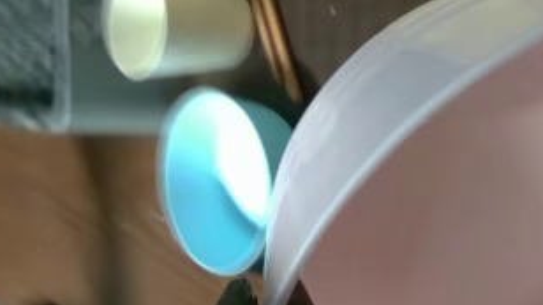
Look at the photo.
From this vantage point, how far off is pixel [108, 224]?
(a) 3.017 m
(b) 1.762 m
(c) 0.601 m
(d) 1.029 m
(c) 0.601 m
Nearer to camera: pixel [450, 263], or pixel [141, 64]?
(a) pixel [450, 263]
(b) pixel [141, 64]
(a) pixel [450, 263]
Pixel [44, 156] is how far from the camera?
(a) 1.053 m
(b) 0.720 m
(b) 0.720 m
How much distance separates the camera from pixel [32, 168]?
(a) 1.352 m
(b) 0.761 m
(b) 0.761 m
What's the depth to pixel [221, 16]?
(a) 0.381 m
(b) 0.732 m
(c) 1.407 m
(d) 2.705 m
(a) 0.381 m
